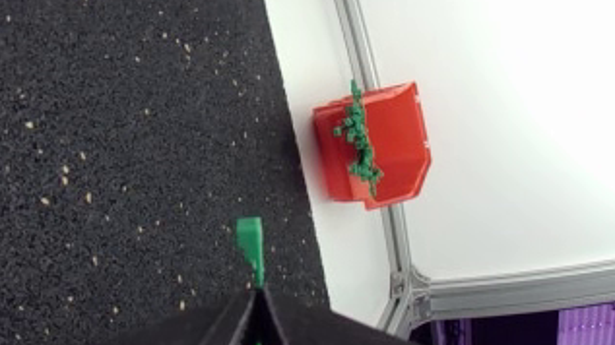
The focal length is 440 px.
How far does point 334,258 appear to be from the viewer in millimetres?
617

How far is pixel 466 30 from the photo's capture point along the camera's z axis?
2.522 ft

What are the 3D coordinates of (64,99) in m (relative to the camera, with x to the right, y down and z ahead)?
(-0.143, -0.044, 0.231)

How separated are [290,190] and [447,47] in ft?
1.615

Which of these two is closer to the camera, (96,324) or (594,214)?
(96,324)

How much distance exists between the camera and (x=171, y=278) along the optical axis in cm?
29.6

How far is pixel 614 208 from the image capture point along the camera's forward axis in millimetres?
725

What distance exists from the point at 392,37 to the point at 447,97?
0.514ft

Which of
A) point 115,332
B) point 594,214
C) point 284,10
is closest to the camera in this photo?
point 115,332

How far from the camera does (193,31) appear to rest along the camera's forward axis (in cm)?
36.1

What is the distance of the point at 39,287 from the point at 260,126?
28.6cm

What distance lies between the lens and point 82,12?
0.248m

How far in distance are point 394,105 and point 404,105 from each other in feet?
0.054

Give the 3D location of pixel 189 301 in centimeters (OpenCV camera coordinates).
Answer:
(-8.7, 9.7, 30.9)

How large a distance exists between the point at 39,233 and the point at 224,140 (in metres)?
0.202

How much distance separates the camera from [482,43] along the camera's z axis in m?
0.762

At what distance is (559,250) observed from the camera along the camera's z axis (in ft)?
2.581

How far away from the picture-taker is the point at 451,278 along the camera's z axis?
34.83 inches

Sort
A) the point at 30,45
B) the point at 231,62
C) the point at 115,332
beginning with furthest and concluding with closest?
the point at 231,62, the point at 115,332, the point at 30,45

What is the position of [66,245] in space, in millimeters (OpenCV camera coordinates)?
(-135, 42, 220)

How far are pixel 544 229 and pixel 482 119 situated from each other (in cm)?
25.7

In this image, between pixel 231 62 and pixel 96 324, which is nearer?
pixel 96 324

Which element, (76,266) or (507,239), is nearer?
(76,266)
